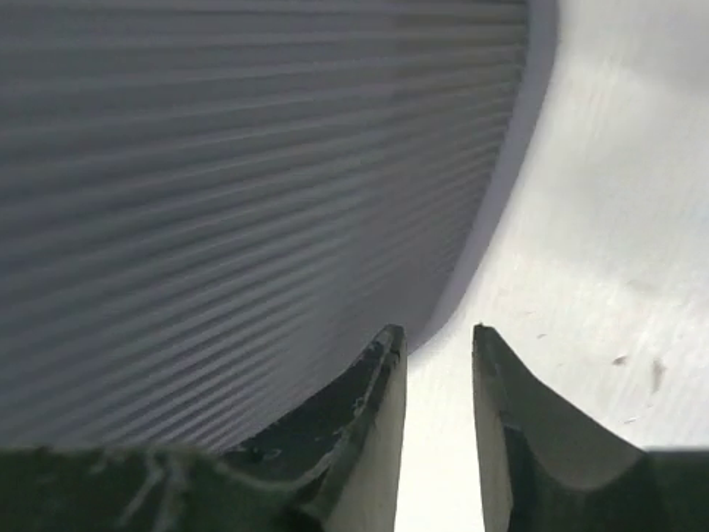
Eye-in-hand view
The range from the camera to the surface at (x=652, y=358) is 254 mm.
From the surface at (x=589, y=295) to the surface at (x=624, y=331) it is 22 mm.
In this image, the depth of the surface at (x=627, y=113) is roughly 227 mm.
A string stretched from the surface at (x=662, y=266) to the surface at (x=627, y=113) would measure 62 mm.
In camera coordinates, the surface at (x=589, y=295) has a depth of 259 mm.
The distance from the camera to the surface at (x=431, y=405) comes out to 325 mm.
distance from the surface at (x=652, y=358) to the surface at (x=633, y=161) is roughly 85 mm
